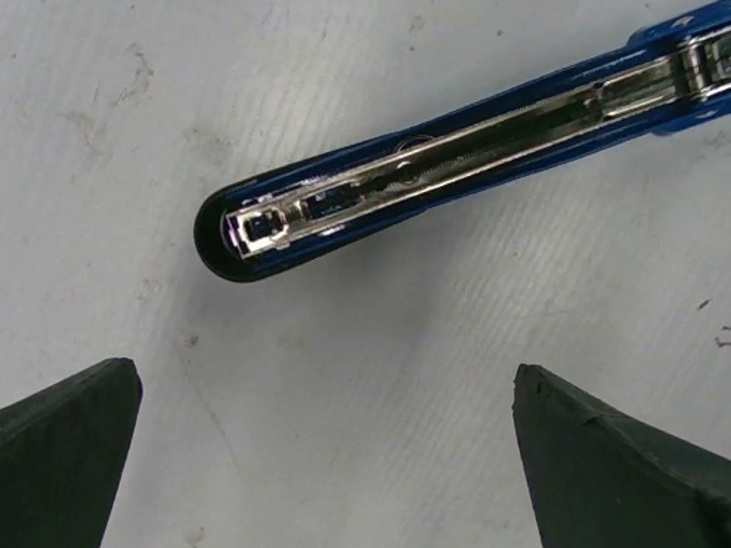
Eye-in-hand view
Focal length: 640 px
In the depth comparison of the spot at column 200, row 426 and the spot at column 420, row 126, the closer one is the spot at column 420, row 126.
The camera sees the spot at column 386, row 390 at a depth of 8.4 inches.
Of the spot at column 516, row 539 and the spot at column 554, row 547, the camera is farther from the spot at column 516, row 539.
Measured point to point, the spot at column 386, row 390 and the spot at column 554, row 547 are 3.9 inches apart.
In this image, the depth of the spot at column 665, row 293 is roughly 8.3 inches.
